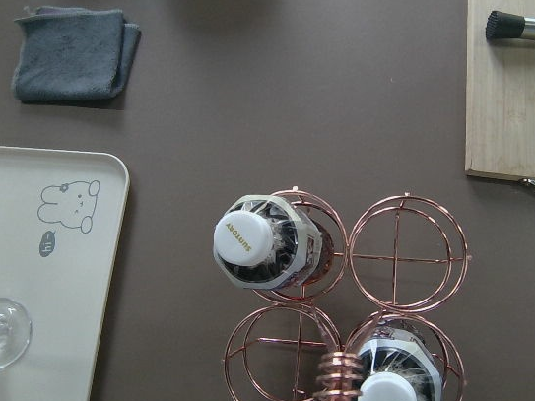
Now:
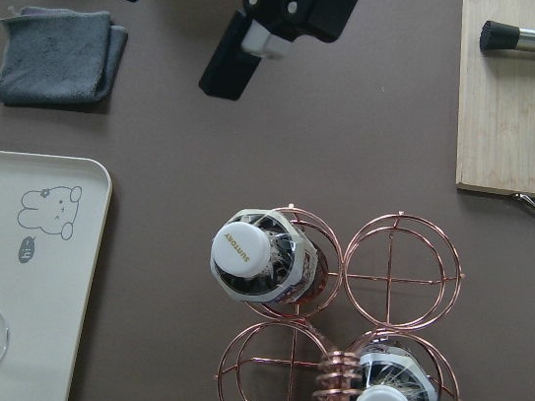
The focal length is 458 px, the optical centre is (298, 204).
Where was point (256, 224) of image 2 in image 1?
moved
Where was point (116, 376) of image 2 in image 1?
[139, 364]
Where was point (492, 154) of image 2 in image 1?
[500, 141]
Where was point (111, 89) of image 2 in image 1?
[126, 85]
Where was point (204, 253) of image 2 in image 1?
hidden
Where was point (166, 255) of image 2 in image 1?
[183, 245]
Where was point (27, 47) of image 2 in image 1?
[42, 46]
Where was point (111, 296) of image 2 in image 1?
[132, 286]
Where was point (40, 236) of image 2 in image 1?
[60, 230]
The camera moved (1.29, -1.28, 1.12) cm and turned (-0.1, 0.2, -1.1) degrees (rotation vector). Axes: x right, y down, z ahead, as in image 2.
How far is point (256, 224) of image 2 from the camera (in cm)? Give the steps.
Match in image 1: it moved, so can't triangulate
Depth by eye ≈ 30.6 cm
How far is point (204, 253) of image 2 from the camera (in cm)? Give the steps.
Match in image 1: hidden, so can't triangulate
Depth by eye ≈ 48.3 cm
